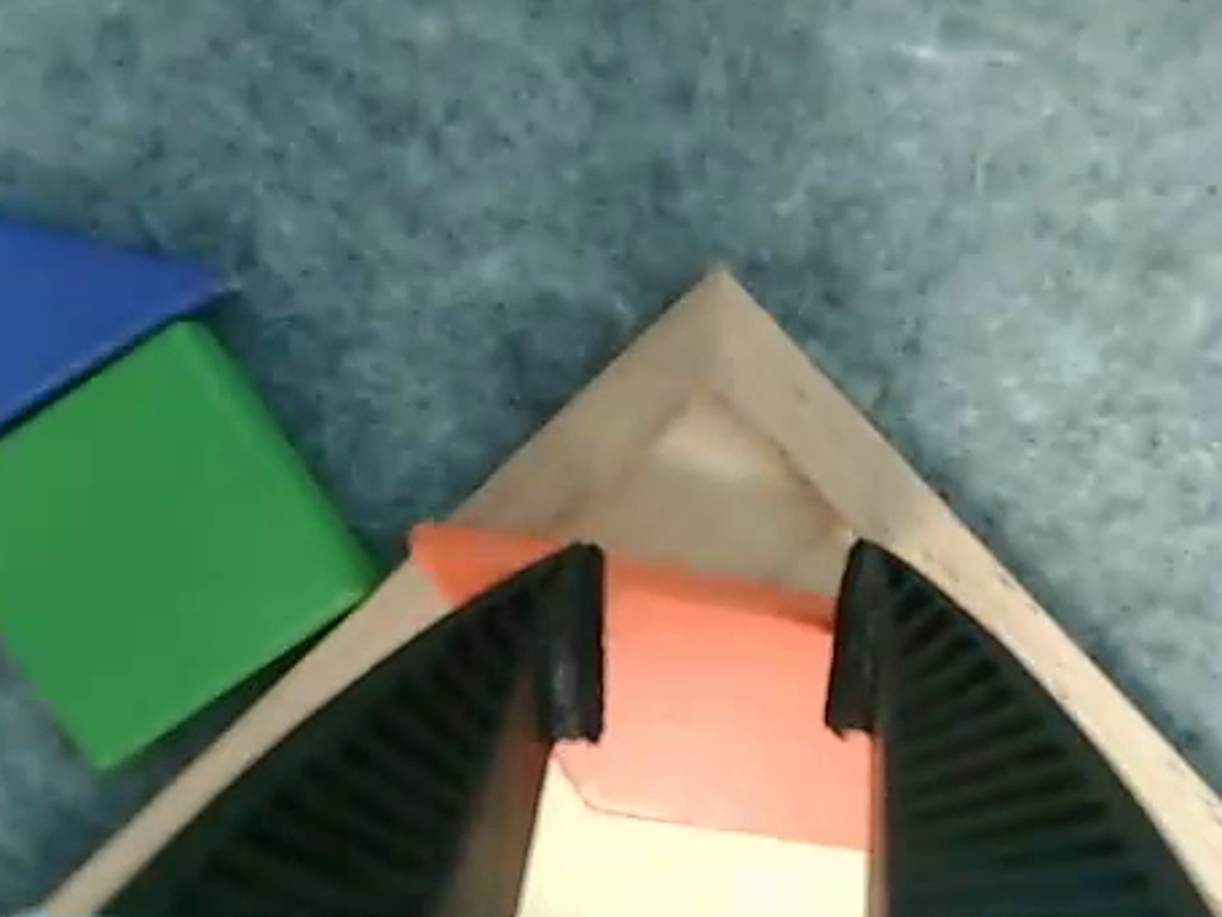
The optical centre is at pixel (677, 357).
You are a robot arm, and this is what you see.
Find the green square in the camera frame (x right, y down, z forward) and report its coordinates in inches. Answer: [-2.2, 0.7, 5.1]
